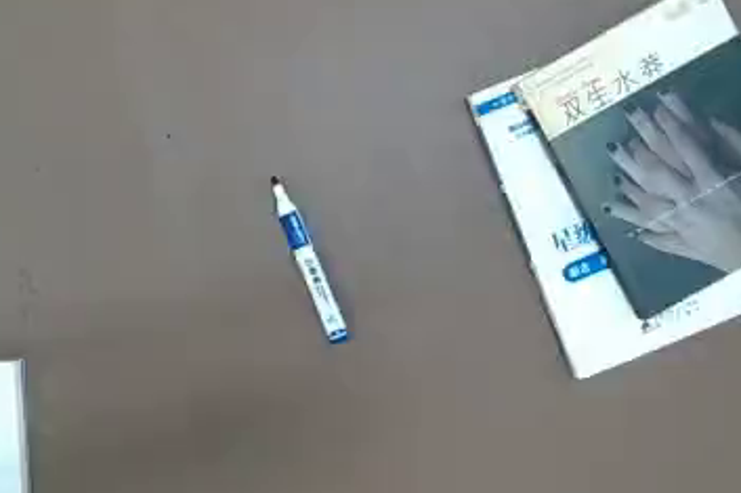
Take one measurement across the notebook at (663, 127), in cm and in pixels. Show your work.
Actual span: about 20.7 cm
Edges: (611, 30), (738, 266)
Span in pixels = sqrt((738 - 611)^2 + (266 - 30)^2) = 268 px
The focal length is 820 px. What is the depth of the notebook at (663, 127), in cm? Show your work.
Depth = focal length * actual span / span in pixels = 820 * 20.7 / 268 = 63.3 cm
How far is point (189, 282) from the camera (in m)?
0.63
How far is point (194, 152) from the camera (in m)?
0.62
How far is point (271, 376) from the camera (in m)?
0.64
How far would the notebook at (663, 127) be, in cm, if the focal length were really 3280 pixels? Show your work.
Depth = focal length * actual span / span in pixels = 3280 * 20.7 / 268 = 253.3 cm
